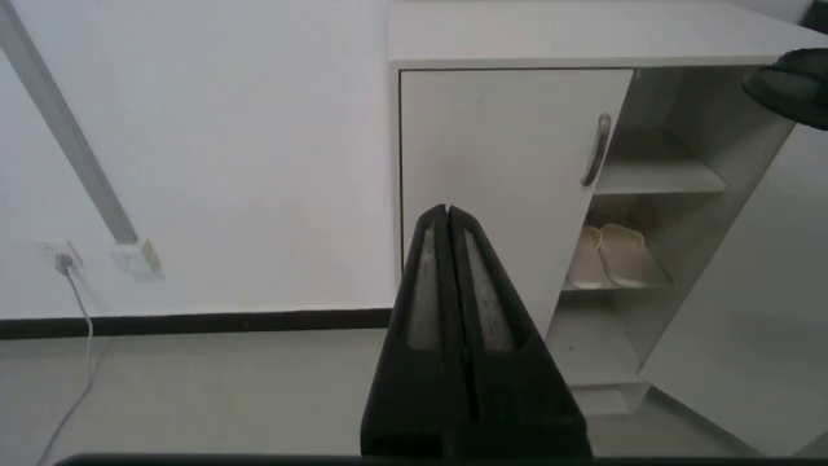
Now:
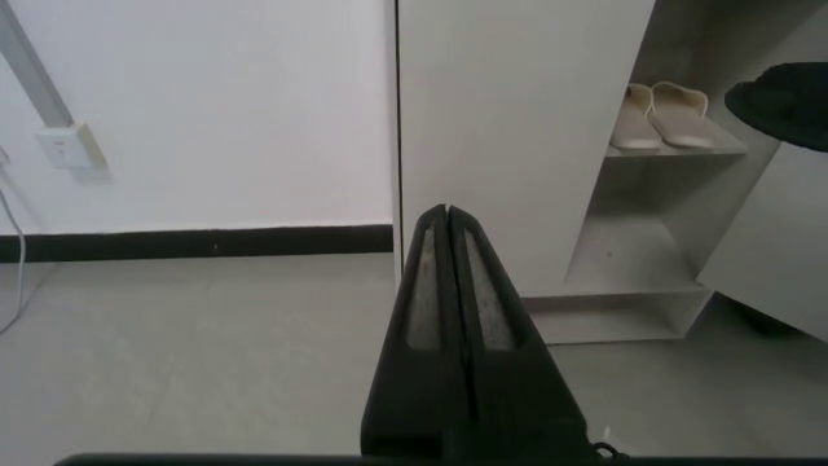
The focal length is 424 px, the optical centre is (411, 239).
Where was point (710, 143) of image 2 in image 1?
[642, 284]
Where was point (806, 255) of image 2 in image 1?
[712, 372]
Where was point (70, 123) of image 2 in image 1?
[135, 240]
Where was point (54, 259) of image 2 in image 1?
[112, 333]
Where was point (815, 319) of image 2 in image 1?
[721, 416]
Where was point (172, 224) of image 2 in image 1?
[212, 308]
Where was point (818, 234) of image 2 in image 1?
[718, 360]
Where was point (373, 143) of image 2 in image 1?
[380, 251]
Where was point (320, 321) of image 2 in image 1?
[336, 395]
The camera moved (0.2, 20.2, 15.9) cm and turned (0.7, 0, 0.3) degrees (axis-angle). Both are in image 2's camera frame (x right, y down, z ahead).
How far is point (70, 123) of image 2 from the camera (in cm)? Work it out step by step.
Match in image 1: (135, 240)
Lens distortion: small
With the camera's turn undone = (135, 240) rotated by (-0.7, 0, -0.3) degrees = (135, 247)
Disparity in y = 247 − 123 = 124 px
Pixels from centre = 247 − 239 = 8 px
Depth = (focal length × move down − pixels from centre × move ahead) ÷ disparity = (424 × 20.2 − 8 × 15.9) ÷ 124 = (8564.8 − 127.2) ÷ 124 = 8437.6 ÷ 124 = 68.0 cm
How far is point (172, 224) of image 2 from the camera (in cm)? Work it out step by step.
Match in image 1: (212, 308)
Lens distortion: small
With the camera's turn undone = (212, 308) rotated by (-0.7, 0, -0.3) degrees = (212, 314)
Disparity in y = 314 − 224 = 90 px
Pixels from centre = 314 − 239 = 75 px
Depth = (focal length × move down − pixels from centre × move ahead) ÷ disparity = (424 × 20.2 − 75 × 15.9) ÷ 90 = (8564.8 − 1192.5) ÷ 90 = 7372.3 ÷ 90 = 81.9 cm
